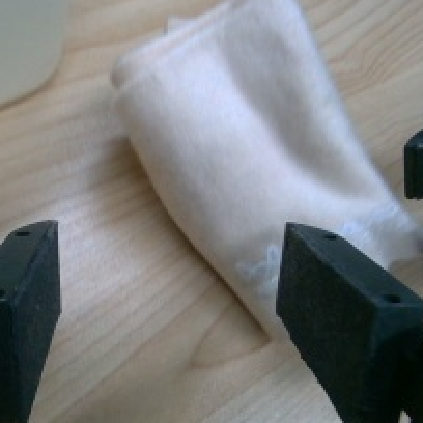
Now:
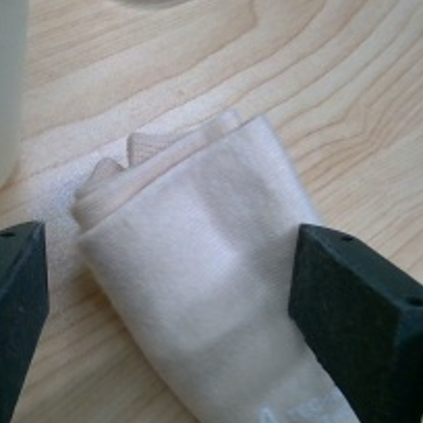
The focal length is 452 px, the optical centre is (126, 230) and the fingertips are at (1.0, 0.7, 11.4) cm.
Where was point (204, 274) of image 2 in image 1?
[224, 126]
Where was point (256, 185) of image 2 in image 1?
[275, 45]
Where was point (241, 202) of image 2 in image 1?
[261, 62]
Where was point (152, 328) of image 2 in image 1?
[174, 176]
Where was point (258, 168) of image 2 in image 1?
[277, 29]
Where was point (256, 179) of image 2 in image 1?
[275, 39]
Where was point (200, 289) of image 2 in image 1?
[219, 139]
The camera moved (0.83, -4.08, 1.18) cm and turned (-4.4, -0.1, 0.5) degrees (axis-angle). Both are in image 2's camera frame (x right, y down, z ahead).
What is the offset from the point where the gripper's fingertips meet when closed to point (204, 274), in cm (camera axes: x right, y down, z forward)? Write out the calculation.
In image 1: (224, 126)
Lens distortion: small
Corrected for the turn = (224, 126) rotated by (4.4, 0.1, -0.5) degrees = (226, 88)
Parallax in y = 88 − 274 = -186 px
Pixels from centre = 88 − 230 = -142 px
Depth = (focal length × move down − pixels from centre × move ahead) / parallax = (452 × (-4.08) − (-142) × 1.18) / (-186) = (-1844.16 − (-167.56)) / (-186) = -1676.6 / (-186) = 9.0 cm
Right of the camera = (x − centre x) × depth / focal length = (204 − 126) × 9.0 / 452 = 1.6 cm
Down from the camera = (y − centre y) × depth / focal length = (274 − 230) × 9.0 / 452 = 0.9 cm
From the fingertips = (right, down, depth) − fingertips = (1.6, 0.9, 9.0) − (1.0, 0.7, 11.4) = (0.6, 0.2, -2.4) cm
Would the fingertips close on that exact spot? yes
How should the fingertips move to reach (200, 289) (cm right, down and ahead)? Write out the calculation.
In image 1: (219, 139)
Lens distortion: small
Corrected for the turn = (219, 139) rotated by (4.4, 0.1, -0.5) degrees = (221, 101)
Parallax in y = 101 − 289 = -188 px
Pixels from centre = 101 − 230 = -129 px
Depth = (focal length × move down − pixels from centre × move ahead) / parallax = (452 × (-4.08) − (-129) × 1.18) / (-188) = (-1844.16 − (-152.22)) / (-188) = -1691.94 / (-188) = 9.0 cm
Right of the camera = (x − centre x) × depth / focal length = (200 − 126) × 9.0 / 452 = 1.5 cm
Down from the camera = (y − centre y) × depth / focal length = (289 − 230) × 9.0 / 452 = 1.2 cm
From the fingertips = (right, down, depth) − fingertips = (1.5, 1.2, 9.0) − (1.0, 0.7, 11.4) = (0.5, 0.5, -2.4) cm
Would the fingertips close on that exact spot? yes
